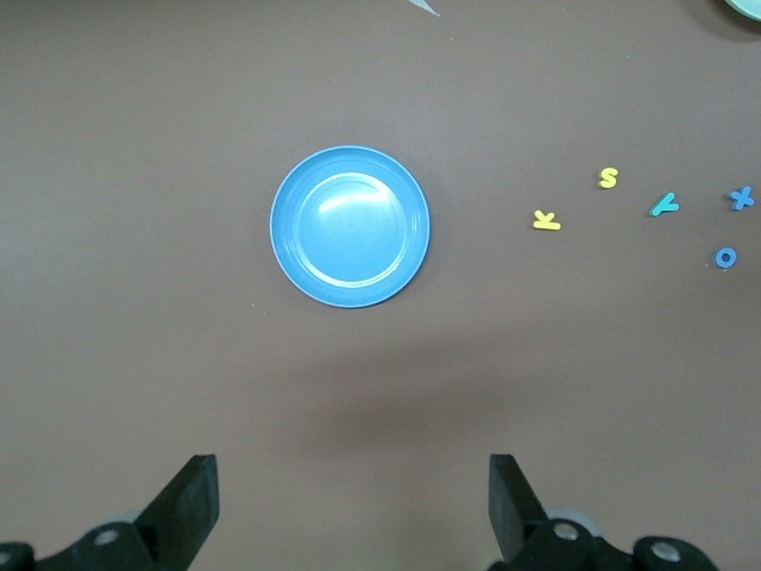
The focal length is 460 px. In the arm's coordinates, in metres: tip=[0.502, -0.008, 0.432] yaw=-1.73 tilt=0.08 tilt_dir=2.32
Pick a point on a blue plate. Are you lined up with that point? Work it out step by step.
Blue plate: pixel (350, 223)
Spot straight below the gripper: (392, 289)
Offset right in the picture ≈ -0.053 m
Offset up in the picture ≈ 0.084 m
Picture right, in the arm's axes = (cos(yaw), sin(yaw)) = (cos(-1.73), sin(-1.73)) = (-0.159, -0.987)
Picture up, in the arm's axes = (-sin(yaw), cos(yaw)) = (0.987, -0.159)
Move = offset right × picture right + offset up × picture up = -0.053 × (-0.159, -0.987) + 0.084 × (0.987, -0.159) = (0.091, 0.039) m
New position = tip + move = (0.502, -0.008) + (0.091, 0.039) = (0.593, 0.031) m
Distance to move = √(0.091² + 0.039²) = 0.099 m
Lined up (within 0.02 m)? 0.099 ≥ 0.02, so no
